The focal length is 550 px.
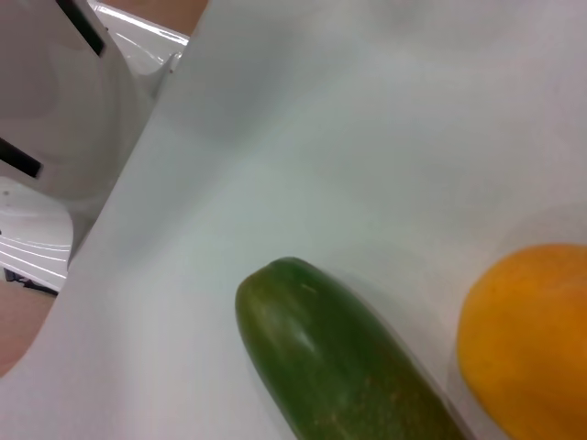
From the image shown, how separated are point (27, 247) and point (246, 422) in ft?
2.094

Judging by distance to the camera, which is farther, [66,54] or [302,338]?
[66,54]

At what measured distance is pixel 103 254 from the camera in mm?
244

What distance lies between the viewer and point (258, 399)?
226 mm

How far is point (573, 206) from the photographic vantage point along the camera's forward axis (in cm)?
21.9

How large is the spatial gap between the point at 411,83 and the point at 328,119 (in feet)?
0.125

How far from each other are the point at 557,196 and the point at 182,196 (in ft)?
0.507

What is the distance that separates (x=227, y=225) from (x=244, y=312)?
0.164ft

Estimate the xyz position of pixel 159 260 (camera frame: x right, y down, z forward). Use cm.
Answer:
(-6.1, 1.7, 24.0)

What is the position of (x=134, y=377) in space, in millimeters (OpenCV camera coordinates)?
(-69, 64, 233)

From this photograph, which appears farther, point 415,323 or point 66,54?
point 66,54

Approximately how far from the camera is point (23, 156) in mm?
652

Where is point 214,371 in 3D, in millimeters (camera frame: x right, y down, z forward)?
(-35, 62, 230)

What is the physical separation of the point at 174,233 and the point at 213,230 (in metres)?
0.017

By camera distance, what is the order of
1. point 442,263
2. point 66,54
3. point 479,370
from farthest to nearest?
point 66,54 > point 442,263 > point 479,370

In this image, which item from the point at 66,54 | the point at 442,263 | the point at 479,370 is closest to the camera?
the point at 479,370

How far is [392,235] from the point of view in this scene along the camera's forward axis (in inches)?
8.97

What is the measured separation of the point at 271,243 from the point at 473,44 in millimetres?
120

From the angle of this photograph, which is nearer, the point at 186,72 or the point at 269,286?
the point at 269,286

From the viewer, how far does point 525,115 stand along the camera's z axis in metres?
0.230

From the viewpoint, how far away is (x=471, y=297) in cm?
19.9

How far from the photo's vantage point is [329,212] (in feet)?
0.768

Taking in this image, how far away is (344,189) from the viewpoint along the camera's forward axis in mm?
235
